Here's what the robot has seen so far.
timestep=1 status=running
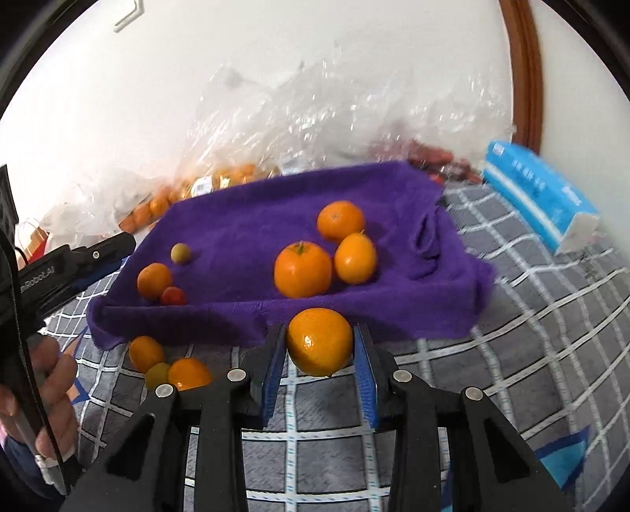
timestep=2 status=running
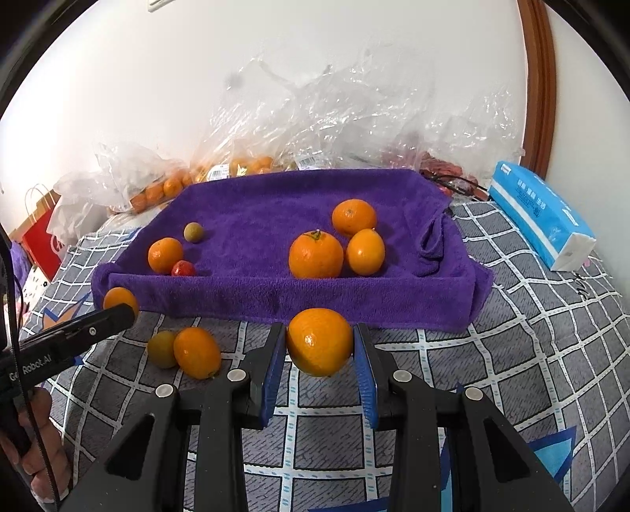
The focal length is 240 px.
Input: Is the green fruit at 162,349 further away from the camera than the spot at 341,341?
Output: Yes.
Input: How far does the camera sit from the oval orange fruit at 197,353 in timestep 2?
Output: 131 mm.
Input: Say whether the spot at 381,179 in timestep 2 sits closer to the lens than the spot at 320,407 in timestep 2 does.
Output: No.
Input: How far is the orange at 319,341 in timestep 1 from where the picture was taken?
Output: 99 mm.
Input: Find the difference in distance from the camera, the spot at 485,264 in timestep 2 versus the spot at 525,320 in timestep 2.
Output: 68 mm.
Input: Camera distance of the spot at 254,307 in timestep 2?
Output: 163 mm.
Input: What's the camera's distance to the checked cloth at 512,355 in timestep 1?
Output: 110 mm.
